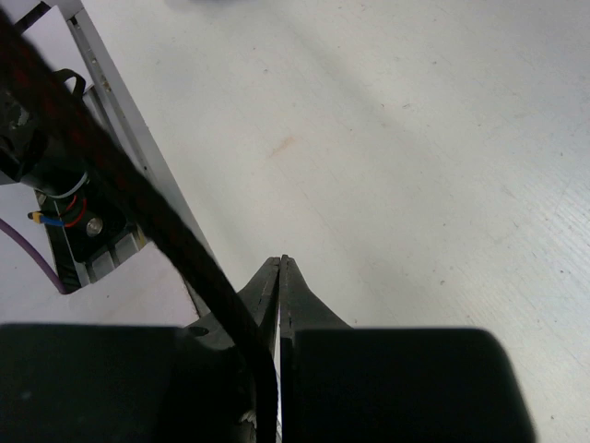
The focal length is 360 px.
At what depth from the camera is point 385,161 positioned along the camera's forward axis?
0.287m

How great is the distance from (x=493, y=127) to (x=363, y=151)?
0.320 ft

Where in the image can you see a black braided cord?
(157, 231)

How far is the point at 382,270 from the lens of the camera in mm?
263

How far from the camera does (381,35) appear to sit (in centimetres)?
32.3

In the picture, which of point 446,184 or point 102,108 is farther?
point 102,108

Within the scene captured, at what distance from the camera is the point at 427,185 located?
0.271 m

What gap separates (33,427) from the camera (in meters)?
0.029

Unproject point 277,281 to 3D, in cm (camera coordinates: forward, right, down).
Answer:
(11.5, -0.6, 1.7)

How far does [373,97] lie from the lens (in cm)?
30.7

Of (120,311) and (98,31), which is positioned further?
(98,31)

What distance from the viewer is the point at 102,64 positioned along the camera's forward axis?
456mm

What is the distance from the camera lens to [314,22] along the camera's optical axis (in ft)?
1.154

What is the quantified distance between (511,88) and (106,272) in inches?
15.13

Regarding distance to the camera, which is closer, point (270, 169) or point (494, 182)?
point (494, 182)

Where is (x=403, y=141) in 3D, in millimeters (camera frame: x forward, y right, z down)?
(287, 86, -68)

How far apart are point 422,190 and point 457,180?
1.01 inches

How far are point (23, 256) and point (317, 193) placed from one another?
1.089ft
